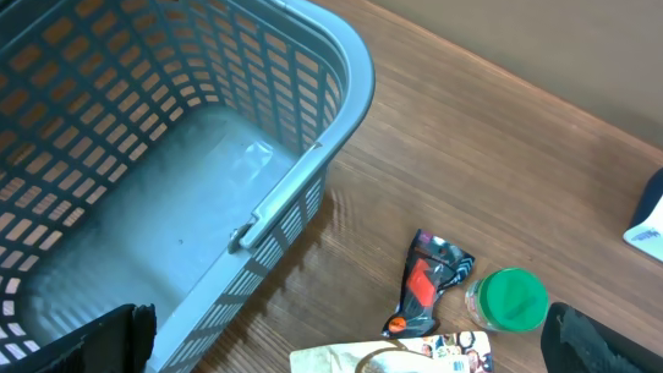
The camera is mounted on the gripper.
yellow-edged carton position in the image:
can't see any yellow-edged carton
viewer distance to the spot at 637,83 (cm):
51.6
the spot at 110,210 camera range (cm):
53.1
